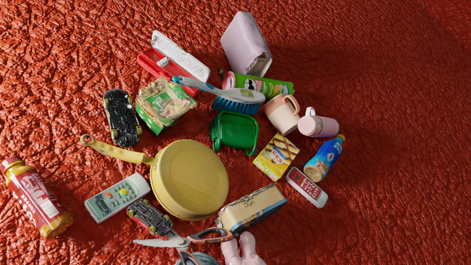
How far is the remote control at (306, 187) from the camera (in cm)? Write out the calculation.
Edges: (288, 171), (325, 203)
Real size parallel to the image plane ≈ 14.1 cm
Apparent size = √((325 − 288)² + (203 − 171)²) = 49 px
Focal length ≈ 340 px
Depth = focal length × real size ÷ apparent size = 340 × 14.1 ÷ 49 = 97.8 cm
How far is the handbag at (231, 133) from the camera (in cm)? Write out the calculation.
Edges: (209, 131), (258, 131)
Real size parallel to the image plane ≈ 13.8 cm
Apparent size = 258 − 209 = 49 px
Depth = focal length × real size ÷ apparent size = 340 × 13.8 ÷ 49 = 95.8 cm
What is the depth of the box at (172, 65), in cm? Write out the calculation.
Edges: (143, 50), (199, 91)
Real size parallel to the image plane ≈ 19.7 cm
Apparent size = √((199 − 143)² + (91 − 50)²) = 69 px
Depth = focal length × real size ÷ apparent size = 340 × 19.7 ÷ 69 = 97.1 cm
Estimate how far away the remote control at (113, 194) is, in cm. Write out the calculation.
Edges: (90, 213), (145, 180)
Real size parallel to the image plane ≈ 14.2 cm
Apparent size = √((145 − 90)² + (213 − 180)²) = 64 px
Depth = focal length × real size ÷ apparent size = 340 × 14.2 ÷ 64 = 75.4 cm
